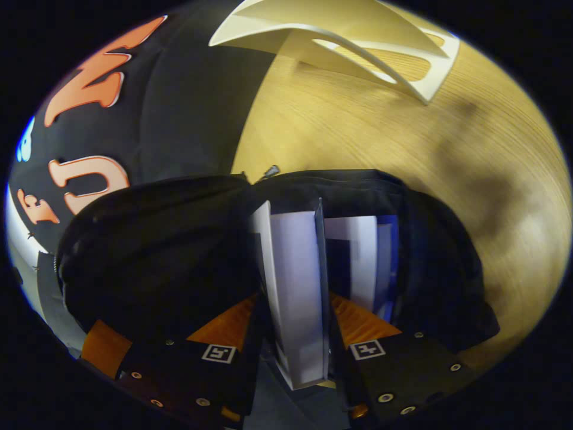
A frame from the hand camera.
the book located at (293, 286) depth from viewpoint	88 millimeters
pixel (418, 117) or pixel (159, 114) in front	Pixel (418, 117)
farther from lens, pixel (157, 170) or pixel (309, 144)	Pixel (157, 170)
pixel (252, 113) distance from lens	464 millimeters
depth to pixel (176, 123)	400 millimeters
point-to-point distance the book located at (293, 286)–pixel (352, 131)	188 millimeters
